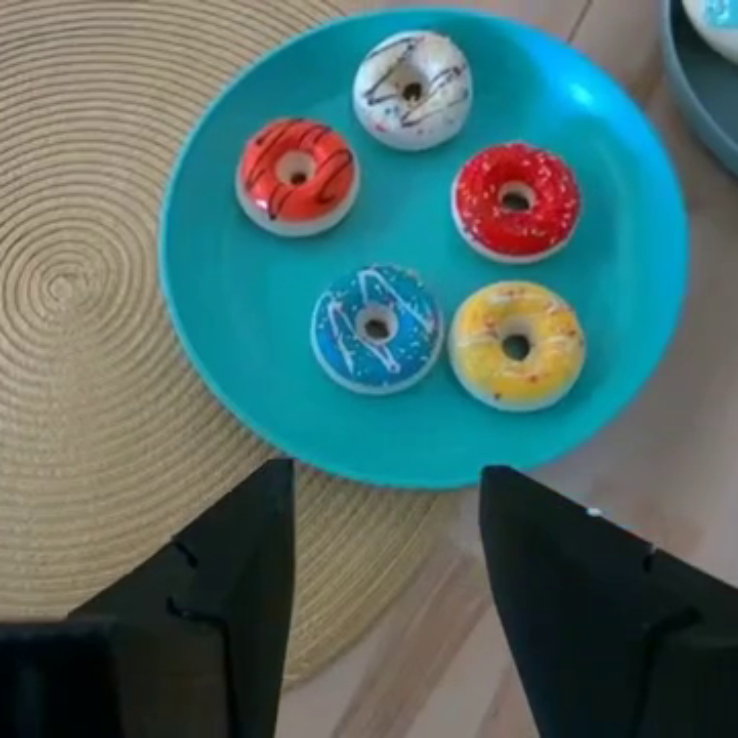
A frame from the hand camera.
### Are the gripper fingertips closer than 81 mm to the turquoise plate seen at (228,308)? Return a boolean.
false

